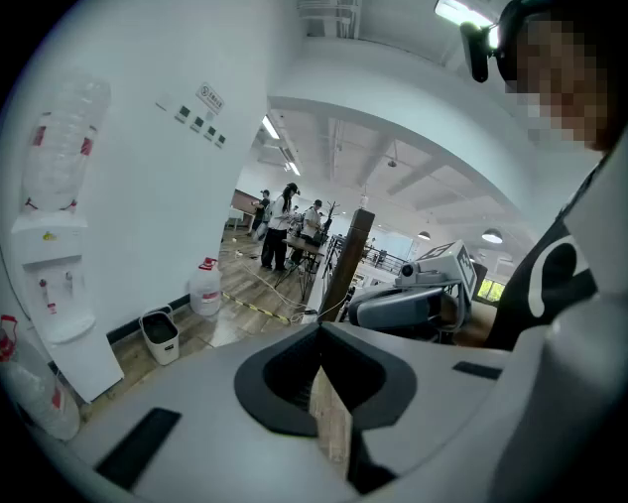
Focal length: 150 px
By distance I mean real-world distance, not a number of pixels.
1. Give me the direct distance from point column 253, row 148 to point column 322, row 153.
approx 2.28 metres
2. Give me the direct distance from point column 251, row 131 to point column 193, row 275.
approx 1.47 metres
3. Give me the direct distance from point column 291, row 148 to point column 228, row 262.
approx 3.81 metres
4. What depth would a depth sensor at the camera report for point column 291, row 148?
4.05 metres or so.
